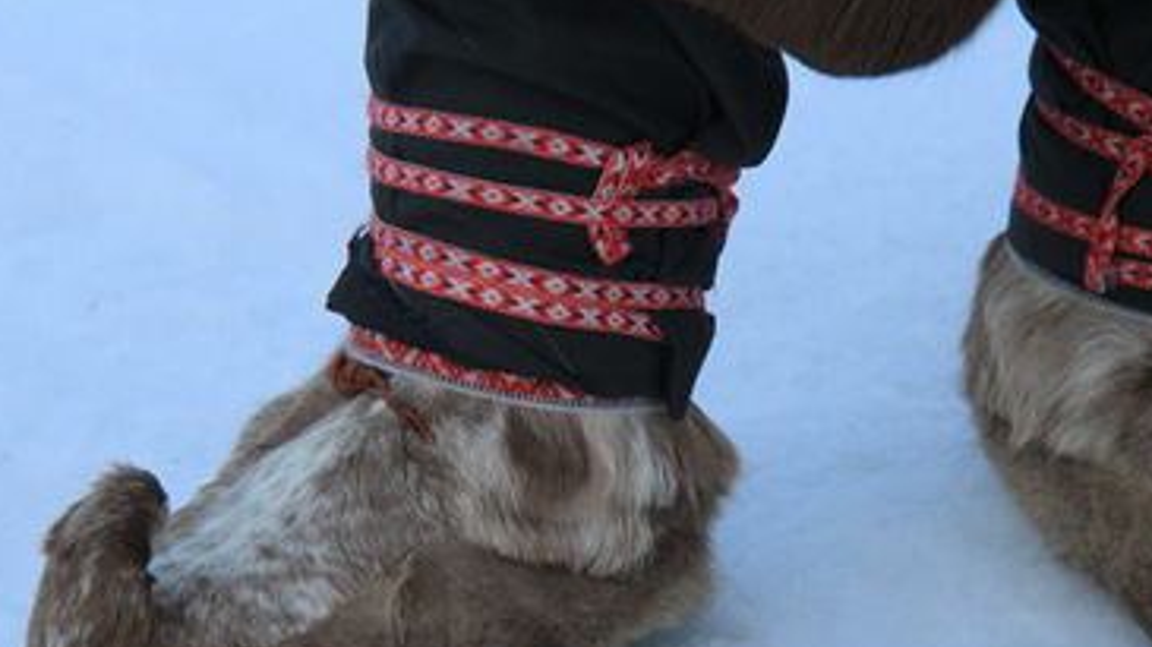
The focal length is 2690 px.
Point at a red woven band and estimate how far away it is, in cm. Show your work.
Pixel: (563, 149)
Edges: (374, 149), (736, 209)
Size in pixels = √((736 − 374)² + (209 − 149)²) = 367 px
True size ≈ 15.0 cm
Distance = focal length × true size ÷ size in pixels = 2690 × 15.0 ÷ 367 = 109.9 cm
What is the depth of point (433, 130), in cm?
109.9
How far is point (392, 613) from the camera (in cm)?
110.1
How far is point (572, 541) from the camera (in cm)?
113.8
